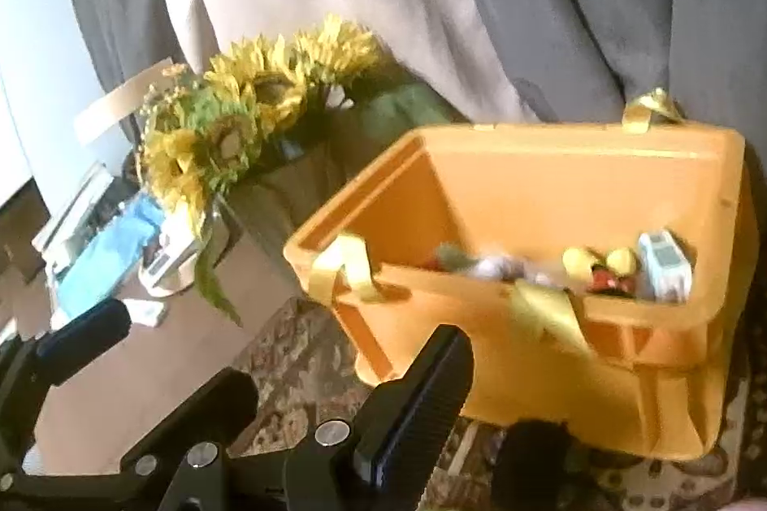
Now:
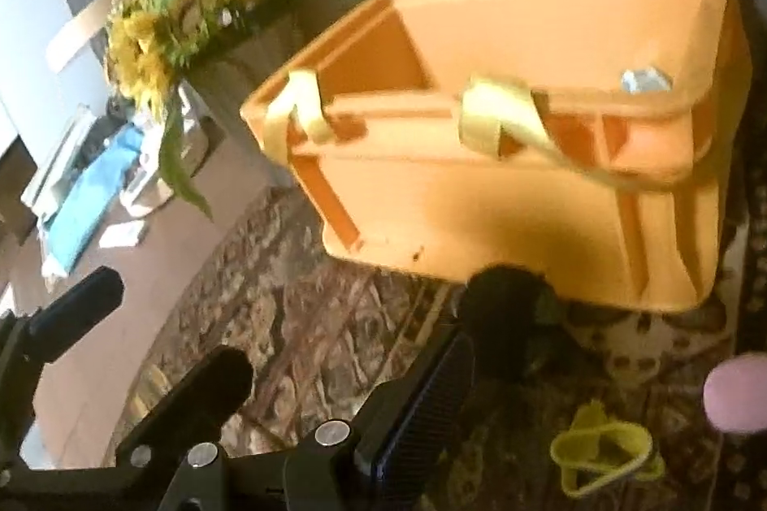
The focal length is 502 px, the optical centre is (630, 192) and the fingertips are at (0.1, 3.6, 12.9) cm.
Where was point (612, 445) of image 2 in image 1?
out of view
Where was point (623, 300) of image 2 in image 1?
[638, 450]
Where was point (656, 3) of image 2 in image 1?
[673, 172]
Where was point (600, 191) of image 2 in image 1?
[624, 370]
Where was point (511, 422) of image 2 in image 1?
out of view
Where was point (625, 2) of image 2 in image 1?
[644, 169]
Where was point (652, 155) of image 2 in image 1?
[671, 349]
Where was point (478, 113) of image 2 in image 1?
[524, 313]
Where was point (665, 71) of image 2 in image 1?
[679, 236]
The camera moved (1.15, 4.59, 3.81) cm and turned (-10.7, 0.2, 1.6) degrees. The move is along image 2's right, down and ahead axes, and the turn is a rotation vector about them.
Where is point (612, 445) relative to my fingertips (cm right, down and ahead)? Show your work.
Same point in image 1: out of view, so can't triangulate
Depth by eye ≈ 21.5 cm
Right of the camera ≈ -0.8 cm
Down from the camera ≈ 11.9 cm
Offset = (right, down, depth) - fingertips = (-0.8, 11.9, 21.5) - (0.1, 3.6, 12.9) = (-0.9, 8.3, 8.6) cm
If I closed now, would that point be between the fingertips? no
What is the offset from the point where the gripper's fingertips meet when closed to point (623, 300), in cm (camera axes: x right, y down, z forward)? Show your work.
Same point in image 1: (638, 450)
Lens distortion: too large to triangulate
Depth by eye ≈ 27.6 cm
Right of the camera = (x - centre x) · depth / focal length = (623 - 630) · 27.6 / 502 = -0.4 cm
Down from the camera = (y - centre y) · depth / focal length = (300 - 192) · 27.6 / 502 = 5.9 cm
Offset = (right, down, depth) - fingertips = (-0.4, 5.9, 27.6) - (0.1, 3.6, 12.9) = (-0.5, 2.3, 14.7) cm
If I closed now, would that point be between the fingertips? no
